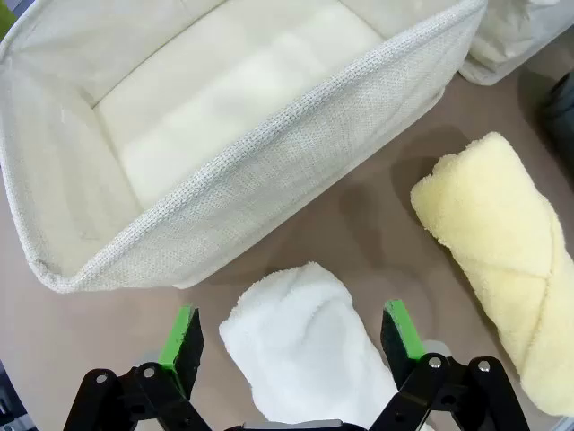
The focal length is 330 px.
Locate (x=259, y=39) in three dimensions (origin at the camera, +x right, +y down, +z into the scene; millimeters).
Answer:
(-24, -164, 262)

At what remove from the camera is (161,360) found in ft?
0.317

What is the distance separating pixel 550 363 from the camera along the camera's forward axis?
0.485ft

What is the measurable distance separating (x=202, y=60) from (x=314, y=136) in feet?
0.635

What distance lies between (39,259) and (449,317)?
26.9 cm

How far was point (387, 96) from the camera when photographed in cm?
14.3

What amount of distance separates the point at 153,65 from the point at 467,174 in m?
0.285

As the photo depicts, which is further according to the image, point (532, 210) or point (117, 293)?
point (117, 293)

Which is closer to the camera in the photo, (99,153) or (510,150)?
(510,150)

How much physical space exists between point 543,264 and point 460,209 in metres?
0.066

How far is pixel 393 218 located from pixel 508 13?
0.580ft

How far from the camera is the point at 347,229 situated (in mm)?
241

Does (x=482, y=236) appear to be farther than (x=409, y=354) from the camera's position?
Yes

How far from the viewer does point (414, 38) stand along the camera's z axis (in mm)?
110

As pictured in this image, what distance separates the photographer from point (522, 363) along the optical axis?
0.546 feet

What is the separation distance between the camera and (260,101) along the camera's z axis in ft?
0.838

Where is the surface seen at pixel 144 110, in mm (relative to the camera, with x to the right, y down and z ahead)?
(-131, -101, 269)

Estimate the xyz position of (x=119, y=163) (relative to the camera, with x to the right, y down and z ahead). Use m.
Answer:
(-0.152, -0.052, 0.267)

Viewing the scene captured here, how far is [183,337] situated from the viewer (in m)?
0.110

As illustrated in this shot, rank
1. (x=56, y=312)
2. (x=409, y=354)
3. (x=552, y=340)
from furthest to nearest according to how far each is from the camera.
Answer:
(x=56, y=312) → (x=552, y=340) → (x=409, y=354)

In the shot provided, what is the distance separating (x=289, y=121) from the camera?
112 millimetres

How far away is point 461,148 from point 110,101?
0.326 meters

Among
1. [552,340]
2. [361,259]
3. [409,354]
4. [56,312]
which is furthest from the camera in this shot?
[56,312]
